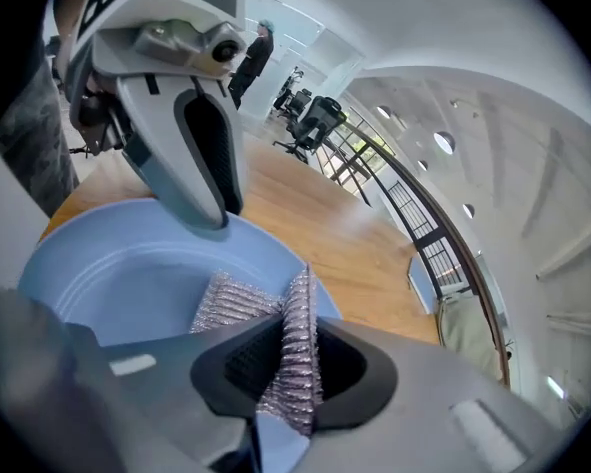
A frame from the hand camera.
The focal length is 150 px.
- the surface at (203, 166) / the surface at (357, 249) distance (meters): 0.262
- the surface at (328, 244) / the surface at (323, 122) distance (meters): 2.091
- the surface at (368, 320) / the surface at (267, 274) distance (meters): 0.161
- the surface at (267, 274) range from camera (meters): 0.124
